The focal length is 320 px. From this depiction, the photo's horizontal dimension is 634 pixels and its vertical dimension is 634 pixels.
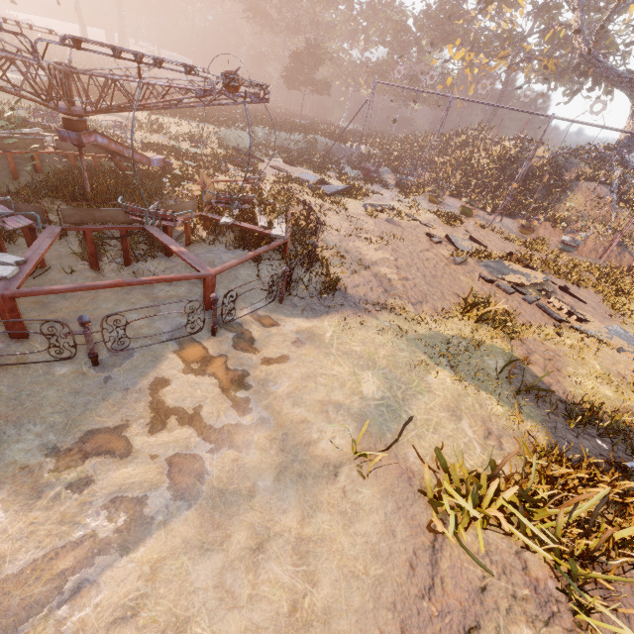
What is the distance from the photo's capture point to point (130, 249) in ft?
27.7

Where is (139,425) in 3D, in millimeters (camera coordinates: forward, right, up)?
(4523, -2537, -1548)

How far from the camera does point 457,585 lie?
11.8 ft

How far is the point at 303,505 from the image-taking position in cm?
404

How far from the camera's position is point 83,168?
9.01m

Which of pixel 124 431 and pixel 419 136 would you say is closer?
pixel 124 431

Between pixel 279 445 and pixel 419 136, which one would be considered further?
pixel 419 136

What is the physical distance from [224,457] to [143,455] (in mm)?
1042

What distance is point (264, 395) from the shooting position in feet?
17.8

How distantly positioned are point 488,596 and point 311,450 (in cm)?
259

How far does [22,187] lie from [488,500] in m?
14.3

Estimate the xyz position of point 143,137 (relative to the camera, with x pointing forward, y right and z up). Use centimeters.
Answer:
(1805, -990, 1024)

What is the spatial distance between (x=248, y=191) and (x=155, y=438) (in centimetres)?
1178

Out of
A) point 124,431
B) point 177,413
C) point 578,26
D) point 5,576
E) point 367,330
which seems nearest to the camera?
point 5,576

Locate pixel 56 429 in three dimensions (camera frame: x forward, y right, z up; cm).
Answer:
(424, -348, -150)

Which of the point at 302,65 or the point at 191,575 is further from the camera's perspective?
the point at 302,65

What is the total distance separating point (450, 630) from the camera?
3.27 m

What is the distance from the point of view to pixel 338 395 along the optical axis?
5.58 metres

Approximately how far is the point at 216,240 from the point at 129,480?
7.08m

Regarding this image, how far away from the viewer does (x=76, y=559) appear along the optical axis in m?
3.21

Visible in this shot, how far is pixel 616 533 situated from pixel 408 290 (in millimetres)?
6506

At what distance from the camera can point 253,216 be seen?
11367 millimetres

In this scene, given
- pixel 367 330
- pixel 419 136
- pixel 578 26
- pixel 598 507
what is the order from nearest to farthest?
pixel 598 507, pixel 367 330, pixel 578 26, pixel 419 136
